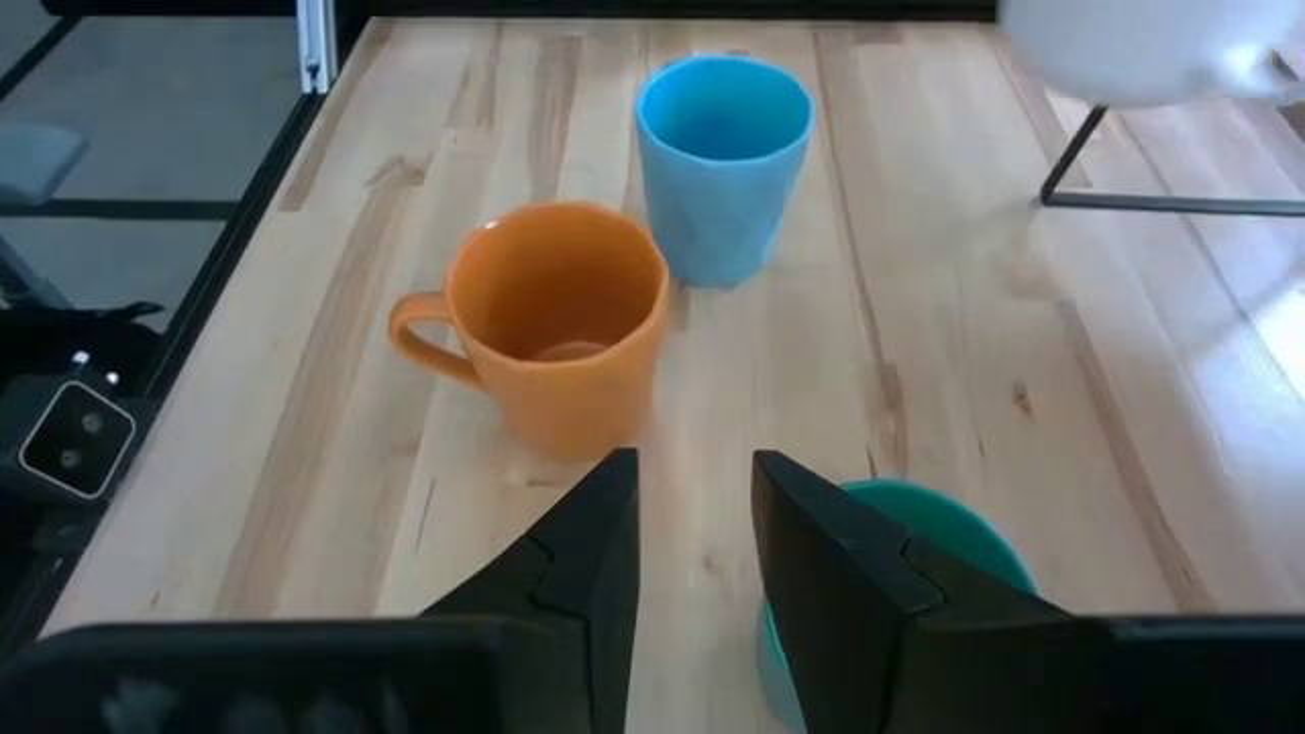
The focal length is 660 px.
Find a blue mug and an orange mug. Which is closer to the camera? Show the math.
Blue mug: at (726, 113), depth ≈ 35.7 cm
Orange mug: at (555, 296), depth ≈ 30.8 cm
Depths: 30.8 < 35.7
Closer to the camera: orange mug
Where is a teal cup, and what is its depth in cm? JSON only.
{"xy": [922, 508], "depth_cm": 20.5}
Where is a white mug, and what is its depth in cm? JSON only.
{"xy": [1122, 51], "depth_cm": 21.4}
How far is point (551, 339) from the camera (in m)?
0.328
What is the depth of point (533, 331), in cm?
31.6
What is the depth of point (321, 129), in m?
0.465
